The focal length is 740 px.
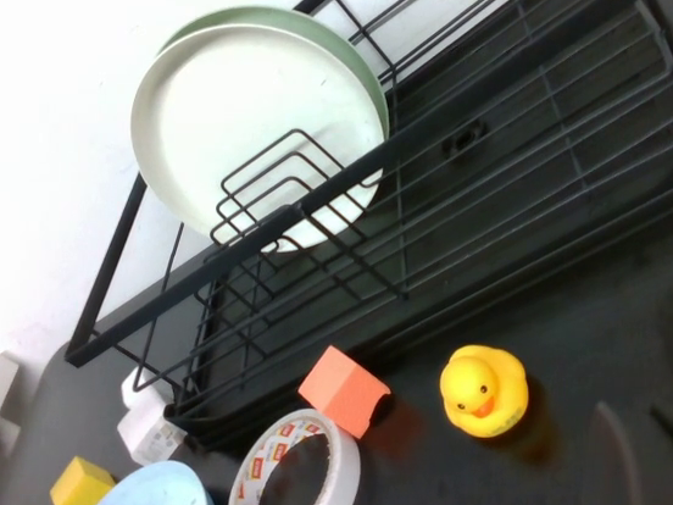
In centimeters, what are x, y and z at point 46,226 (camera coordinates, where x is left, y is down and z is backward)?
(31.9, -2.9, -82.7)

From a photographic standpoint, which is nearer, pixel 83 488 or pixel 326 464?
pixel 326 464

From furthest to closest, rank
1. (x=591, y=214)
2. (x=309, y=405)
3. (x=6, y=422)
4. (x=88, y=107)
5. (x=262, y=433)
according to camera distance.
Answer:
1. (x=6, y=422)
2. (x=88, y=107)
3. (x=262, y=433)
4. (x=591, y=214)
5. (x=309, y=405)

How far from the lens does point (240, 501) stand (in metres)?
0.084

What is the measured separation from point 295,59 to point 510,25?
203mm

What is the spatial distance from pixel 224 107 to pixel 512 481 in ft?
1.128

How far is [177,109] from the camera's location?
1.864 ft

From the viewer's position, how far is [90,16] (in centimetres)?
68.0

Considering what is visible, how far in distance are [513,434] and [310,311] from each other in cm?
22.0

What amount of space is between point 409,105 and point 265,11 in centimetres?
19.0

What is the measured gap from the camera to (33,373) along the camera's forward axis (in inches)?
38.14

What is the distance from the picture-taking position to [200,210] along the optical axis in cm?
61.4

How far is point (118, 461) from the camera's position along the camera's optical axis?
64.3cm

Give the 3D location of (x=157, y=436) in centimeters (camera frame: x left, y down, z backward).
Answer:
(14.3, 14.7, -59.6)

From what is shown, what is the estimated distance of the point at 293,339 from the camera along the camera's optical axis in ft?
1.812

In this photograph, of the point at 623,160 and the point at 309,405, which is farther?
the point at 623,160

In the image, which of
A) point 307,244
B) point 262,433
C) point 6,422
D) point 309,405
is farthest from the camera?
point 6,422

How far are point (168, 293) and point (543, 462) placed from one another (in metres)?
0.253

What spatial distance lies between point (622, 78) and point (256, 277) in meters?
0.320

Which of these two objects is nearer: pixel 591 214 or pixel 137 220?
pixel 591 214

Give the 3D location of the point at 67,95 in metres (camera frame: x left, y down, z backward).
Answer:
(0.261, -0.152, -0.728)

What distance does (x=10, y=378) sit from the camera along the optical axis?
973 mm

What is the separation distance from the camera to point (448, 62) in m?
0.669
